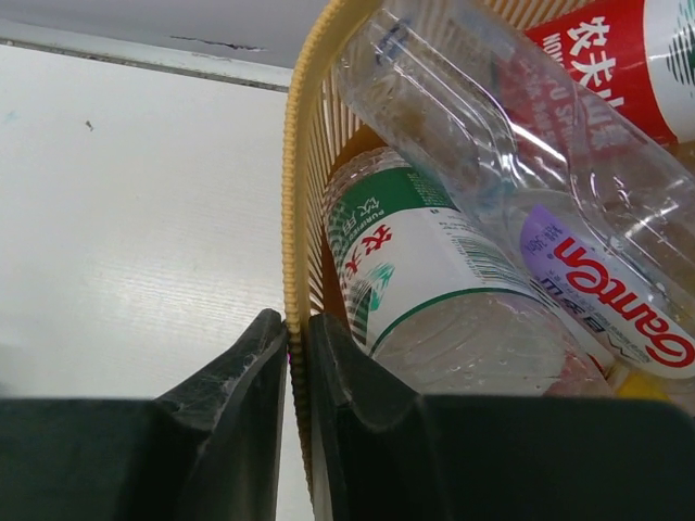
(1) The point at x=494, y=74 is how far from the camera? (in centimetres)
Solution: 17.7 cm
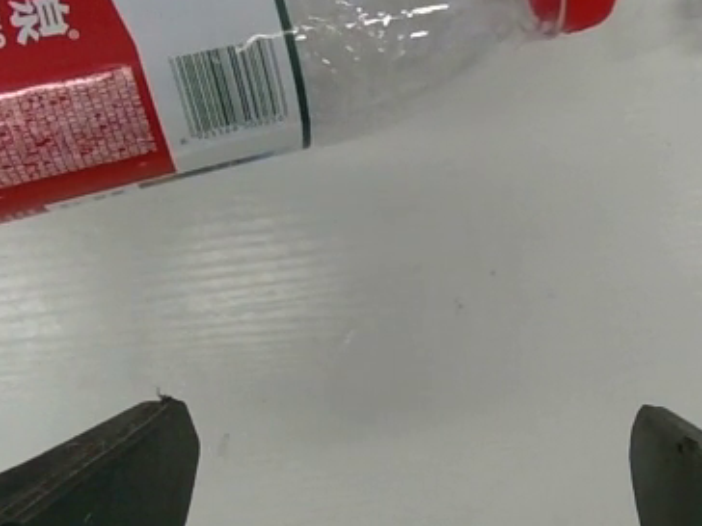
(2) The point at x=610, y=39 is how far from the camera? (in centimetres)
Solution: 29.7 cm
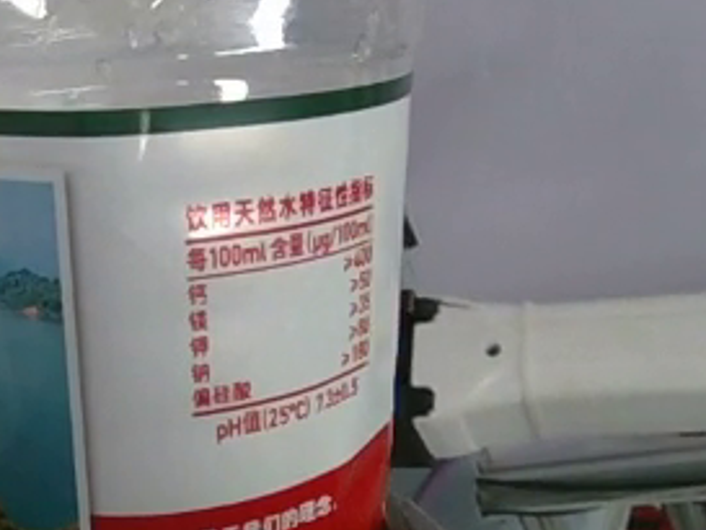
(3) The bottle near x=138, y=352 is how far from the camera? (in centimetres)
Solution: 10.0 cm
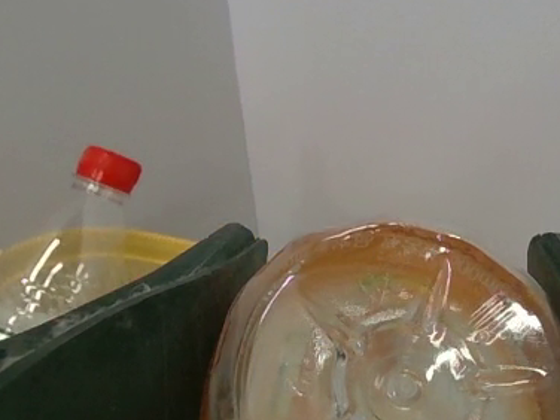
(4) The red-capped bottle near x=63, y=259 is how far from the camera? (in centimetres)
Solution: 39.1 cm
